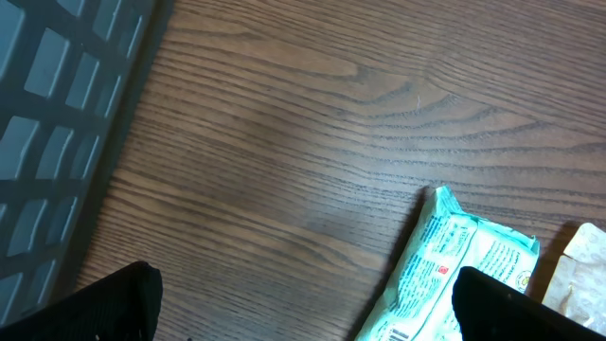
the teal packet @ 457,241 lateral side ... right
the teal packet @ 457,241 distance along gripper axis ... 7 cm
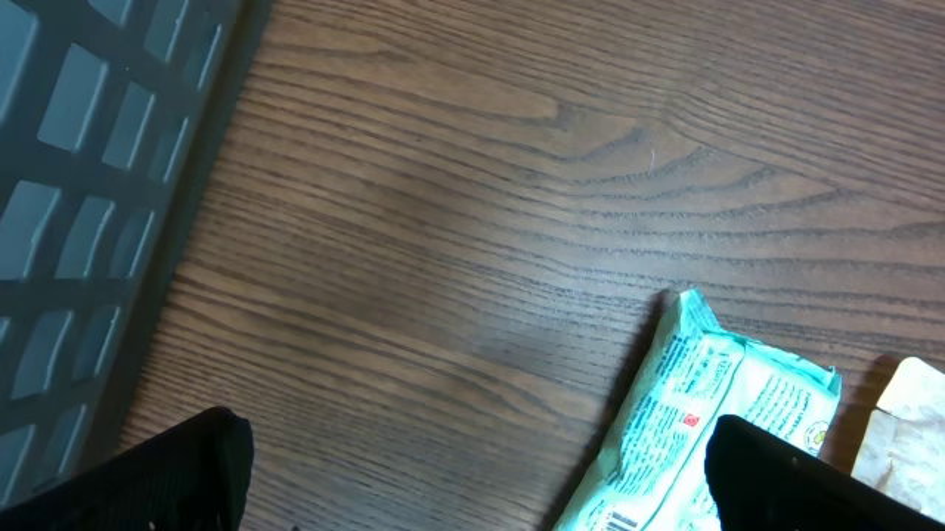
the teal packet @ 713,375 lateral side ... right
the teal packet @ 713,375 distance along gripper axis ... 7 cm
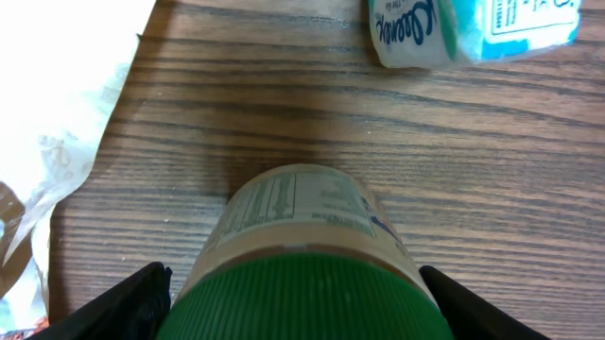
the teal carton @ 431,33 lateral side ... right
